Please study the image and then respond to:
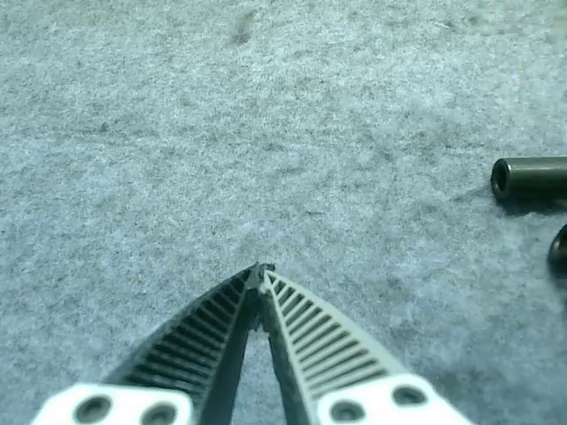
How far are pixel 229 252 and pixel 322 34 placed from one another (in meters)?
0.140

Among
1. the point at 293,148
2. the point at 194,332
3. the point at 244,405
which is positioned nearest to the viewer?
the point at 194,332

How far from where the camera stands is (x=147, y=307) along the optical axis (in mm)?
178

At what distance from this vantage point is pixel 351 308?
168 mm

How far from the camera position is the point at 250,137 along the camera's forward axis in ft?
0.689

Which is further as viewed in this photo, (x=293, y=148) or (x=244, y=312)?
(x=293, y=148)

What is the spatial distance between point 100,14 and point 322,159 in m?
0.186

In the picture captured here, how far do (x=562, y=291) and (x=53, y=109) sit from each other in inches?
10.77

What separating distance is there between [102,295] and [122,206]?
4.5 centimetres

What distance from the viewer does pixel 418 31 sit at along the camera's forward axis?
22.8 cm

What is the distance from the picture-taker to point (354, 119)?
0.207 m

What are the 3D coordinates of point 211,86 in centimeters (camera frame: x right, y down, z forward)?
(-4.1, -7.1, 22.7)

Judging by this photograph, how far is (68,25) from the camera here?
263mm

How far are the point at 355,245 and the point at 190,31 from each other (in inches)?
6.67

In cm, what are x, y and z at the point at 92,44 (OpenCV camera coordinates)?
(-12.0, -10.5, 25.3)

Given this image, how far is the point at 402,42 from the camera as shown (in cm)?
22.6

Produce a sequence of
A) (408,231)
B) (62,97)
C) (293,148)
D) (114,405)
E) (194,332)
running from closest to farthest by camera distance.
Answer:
(114,405) < (194,332) < (408,231) < (293,148) < (62,97)

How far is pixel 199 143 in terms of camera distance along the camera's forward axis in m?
0.212

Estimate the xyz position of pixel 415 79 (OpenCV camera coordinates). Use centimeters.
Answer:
(7.1, -7.1, 21.4)

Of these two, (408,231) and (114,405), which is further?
(408,231)

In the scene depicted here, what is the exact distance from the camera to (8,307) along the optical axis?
0.185 meters

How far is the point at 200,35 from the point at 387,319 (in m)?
0.195

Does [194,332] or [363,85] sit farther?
[363,85]
